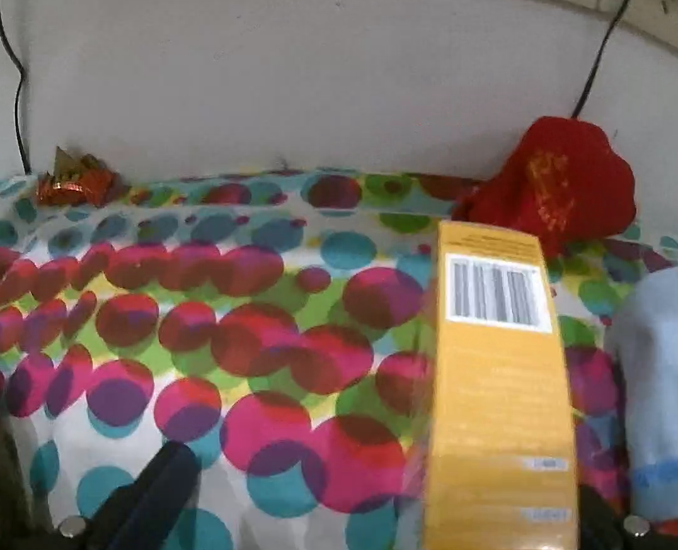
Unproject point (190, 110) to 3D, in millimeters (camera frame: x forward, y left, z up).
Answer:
(199, 85, 98)

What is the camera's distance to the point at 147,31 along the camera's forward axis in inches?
6.40

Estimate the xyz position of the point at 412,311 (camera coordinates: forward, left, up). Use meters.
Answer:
(0.146, -0.028, -0.014)

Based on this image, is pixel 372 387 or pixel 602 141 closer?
pixel 372 387

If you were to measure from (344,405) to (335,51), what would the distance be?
0.526 feet

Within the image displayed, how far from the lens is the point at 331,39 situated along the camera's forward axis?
16.4 centimetres

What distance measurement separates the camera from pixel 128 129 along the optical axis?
8.23 inches

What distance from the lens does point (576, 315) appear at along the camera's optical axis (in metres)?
0.142

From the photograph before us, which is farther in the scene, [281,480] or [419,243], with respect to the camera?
[419,243]

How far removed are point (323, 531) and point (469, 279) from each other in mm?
79

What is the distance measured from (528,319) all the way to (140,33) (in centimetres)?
22.8

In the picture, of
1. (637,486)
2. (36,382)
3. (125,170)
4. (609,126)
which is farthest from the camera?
(125,170)

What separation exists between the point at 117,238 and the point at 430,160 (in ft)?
0.579

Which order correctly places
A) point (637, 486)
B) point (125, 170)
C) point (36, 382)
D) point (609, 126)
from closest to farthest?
point (637, 486)
point (36, 382)
point (609, 126)
point (125, 170)

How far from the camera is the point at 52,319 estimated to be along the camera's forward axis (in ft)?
0.494

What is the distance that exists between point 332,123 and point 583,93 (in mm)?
134

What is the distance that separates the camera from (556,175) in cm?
13.0

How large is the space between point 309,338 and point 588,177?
5.25 inches

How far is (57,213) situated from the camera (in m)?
0.214

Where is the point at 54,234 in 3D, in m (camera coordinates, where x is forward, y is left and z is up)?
(0.196, 0.179, 0.033)

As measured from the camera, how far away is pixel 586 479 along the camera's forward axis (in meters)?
0.095

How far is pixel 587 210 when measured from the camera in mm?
138

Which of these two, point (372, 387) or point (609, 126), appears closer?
point (372, 387)
